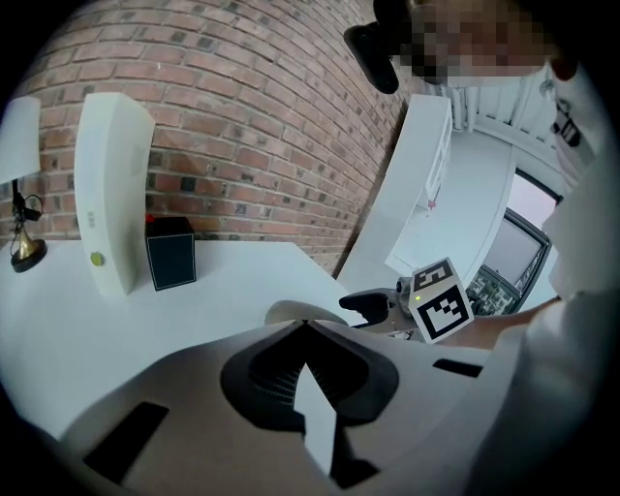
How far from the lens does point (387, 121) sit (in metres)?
0.670

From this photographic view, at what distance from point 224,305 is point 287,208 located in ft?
1.460

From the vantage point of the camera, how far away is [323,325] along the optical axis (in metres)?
0.097

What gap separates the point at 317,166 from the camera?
571mm

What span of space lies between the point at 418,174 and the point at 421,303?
2.905 feet

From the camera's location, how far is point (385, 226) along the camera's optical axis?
83.5 cm

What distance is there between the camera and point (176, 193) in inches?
12.56

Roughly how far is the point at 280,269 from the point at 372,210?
73.9 cm

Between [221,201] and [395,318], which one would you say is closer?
[395,318]

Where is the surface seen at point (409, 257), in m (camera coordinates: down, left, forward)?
(0.099, -1.012, 1.294)

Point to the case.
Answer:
(296, 311)

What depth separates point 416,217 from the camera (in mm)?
1247

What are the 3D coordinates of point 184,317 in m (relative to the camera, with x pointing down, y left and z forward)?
(0.121, 0.214, 0.194)

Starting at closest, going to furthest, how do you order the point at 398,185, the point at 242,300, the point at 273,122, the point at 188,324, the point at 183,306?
the point at 188,324
the point at 183,306
the point at 242,300
the point at 273,122
the point at 398,185

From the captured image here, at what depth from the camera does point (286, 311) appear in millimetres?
244

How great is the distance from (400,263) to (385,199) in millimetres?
489

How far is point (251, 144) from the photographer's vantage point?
0.382m
